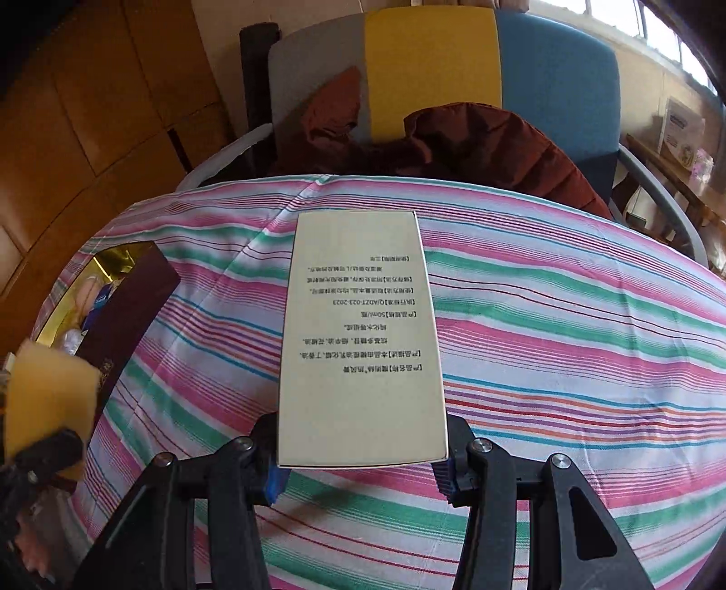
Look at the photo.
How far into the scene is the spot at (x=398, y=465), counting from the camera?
About 2.7 in.
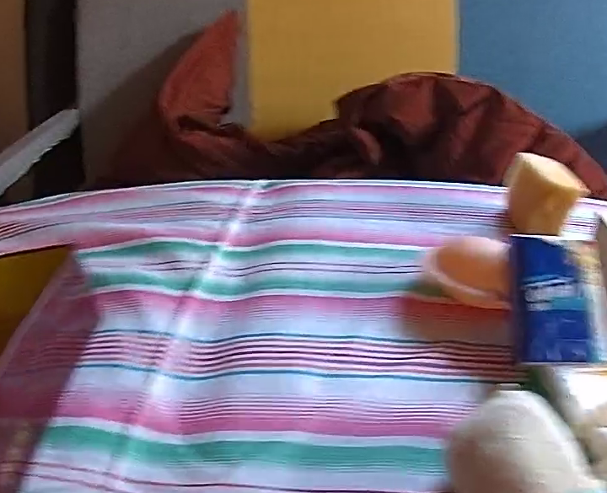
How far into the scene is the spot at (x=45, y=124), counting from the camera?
About 37.8 in.
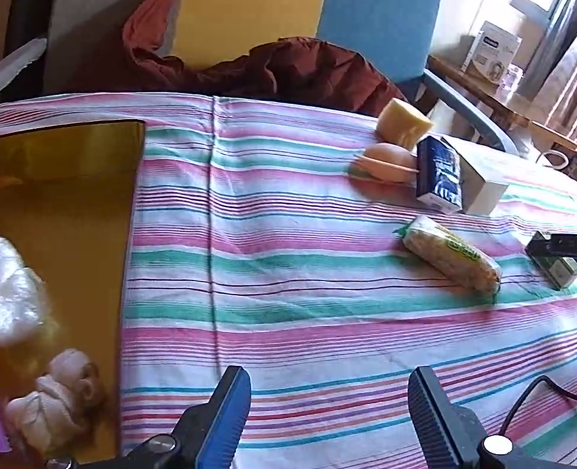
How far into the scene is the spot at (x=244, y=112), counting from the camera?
About 17.7 in.
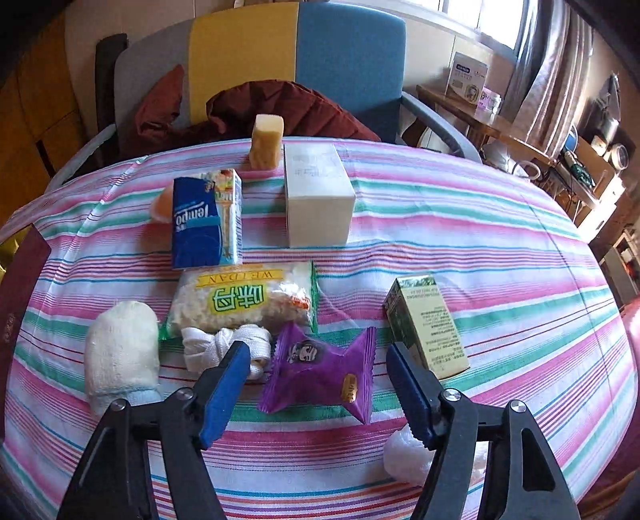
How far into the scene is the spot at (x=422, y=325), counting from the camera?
About 5.3 in.
